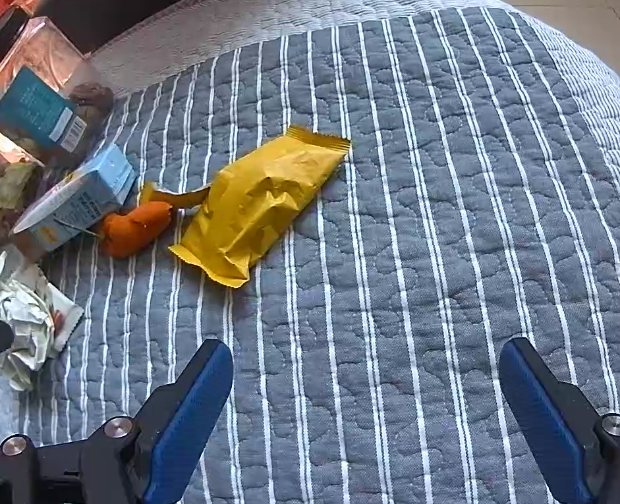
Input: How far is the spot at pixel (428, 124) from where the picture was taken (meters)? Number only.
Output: 0.254
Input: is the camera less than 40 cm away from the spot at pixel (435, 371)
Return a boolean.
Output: true
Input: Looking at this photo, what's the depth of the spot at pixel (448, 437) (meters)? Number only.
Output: 0.185
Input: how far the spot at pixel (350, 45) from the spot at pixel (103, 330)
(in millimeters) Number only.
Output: 289
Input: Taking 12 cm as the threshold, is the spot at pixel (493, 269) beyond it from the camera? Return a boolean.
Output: true
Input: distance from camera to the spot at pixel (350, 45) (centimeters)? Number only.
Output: 29.1
